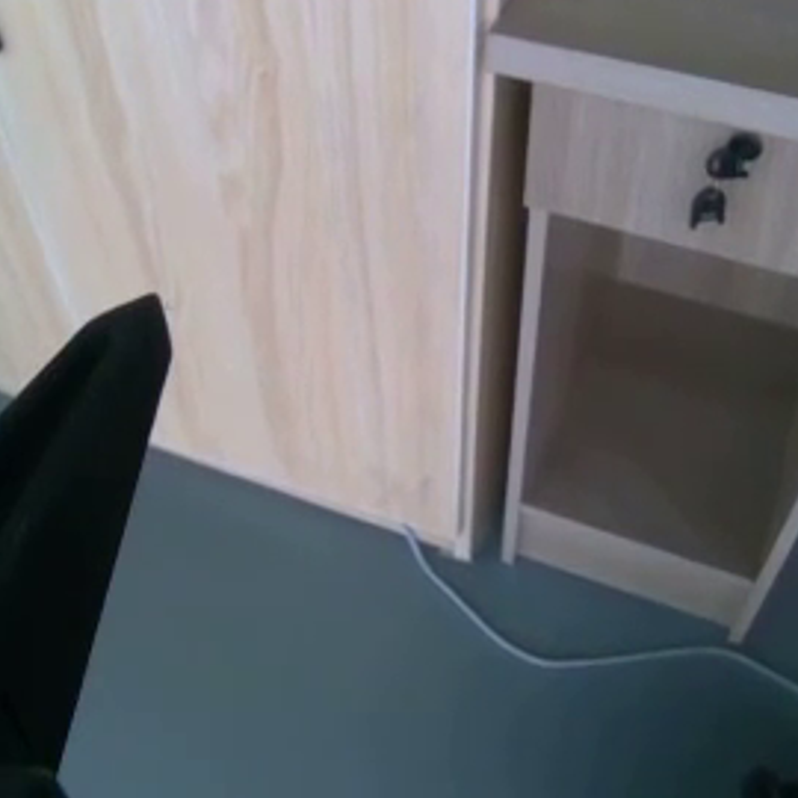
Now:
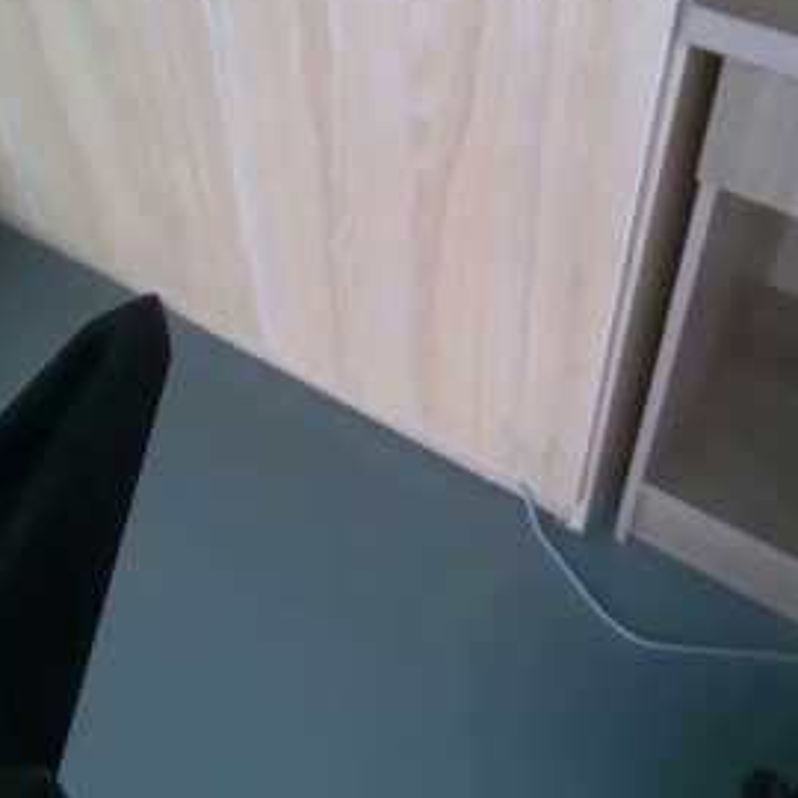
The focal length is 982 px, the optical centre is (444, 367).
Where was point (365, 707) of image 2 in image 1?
[269, 789]
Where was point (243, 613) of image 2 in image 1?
[125, 710]
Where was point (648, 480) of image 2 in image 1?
[526, 501]
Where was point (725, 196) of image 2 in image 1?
[556, 220]
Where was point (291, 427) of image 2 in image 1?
[151, 499]
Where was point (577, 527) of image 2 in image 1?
[464, 556]
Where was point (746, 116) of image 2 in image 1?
[564, 139]
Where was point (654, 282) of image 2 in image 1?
[500, 309]
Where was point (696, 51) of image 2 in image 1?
[502, 80]
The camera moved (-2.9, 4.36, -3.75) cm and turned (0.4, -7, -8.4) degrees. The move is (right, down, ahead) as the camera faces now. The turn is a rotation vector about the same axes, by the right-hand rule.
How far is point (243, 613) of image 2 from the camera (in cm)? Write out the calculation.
Same point in image 1: (125, 710)
Lens distortion: small
Corrected for the turn = (125, 710) rotated by (-0.4, 7, 8.4) degrees = (207, 666)
Parallax in y = 666 - 613 = 53 px
Pixels from centre = 666 - 367 = 299 px
Depth = (focal length * move down - pixels from centre * move ahead) / parallax = (982 * 4.36 - 299 * (-3.75)) / 53 = (4281.52 - (-1121.25)) / 53 = 5402.77 / 53 = 101.9 cm
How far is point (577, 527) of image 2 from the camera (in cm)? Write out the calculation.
Same point in image 1: (464, 556)
Lens distortion: small
Corrected for the turn = (464, 556) rotated by (-0.4, 7, 8.4) degrees = (556, 574)
Parallax in y = 574 - 527 = 47 px
Pixels from centre = 574 - 367 = 207 px
Depth = (focal length * move down - pixels from centre * move ahead) / parallax = (982 * 4.36 - 207 * (-3.75)) / 47 = (4281.52 - (-776.25)) / 47 = 5057.77 / 47 = 107.6 cm
